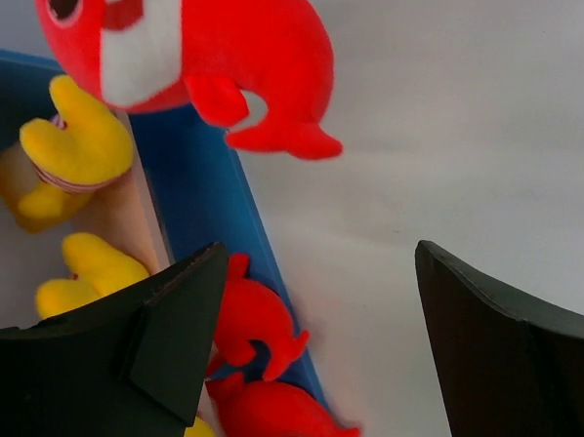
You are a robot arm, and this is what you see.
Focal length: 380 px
1. Along the image's horizontal axis, which side of the jaws does the red monster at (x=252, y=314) fall on?
left
2. Which way must the red monster move to reach the yellow toy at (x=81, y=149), left or right?
left
3. Does forward motion of 20 centimeters put the gripper's fingertips on the near side of the point level with the red monster? True or false?
false
4. Suppose the gripper extends 30 centimeters forward. Do the fingertips end up short of the point level with the yellow toy? True or false?
false
5. To reach the yellow toy, which vertical direction in the picture must the red monster travel?
up
